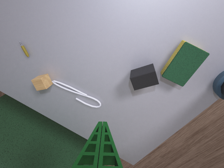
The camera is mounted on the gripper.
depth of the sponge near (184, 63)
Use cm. 33.9 cm from the camera.
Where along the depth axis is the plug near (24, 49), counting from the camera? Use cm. I'd say 41.9 cm.
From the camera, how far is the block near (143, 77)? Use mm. That's 342 mm.
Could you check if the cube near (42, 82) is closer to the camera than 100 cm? Yes
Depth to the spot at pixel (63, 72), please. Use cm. Somewhere near 44.1 cm.
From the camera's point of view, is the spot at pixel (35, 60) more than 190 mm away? Yes
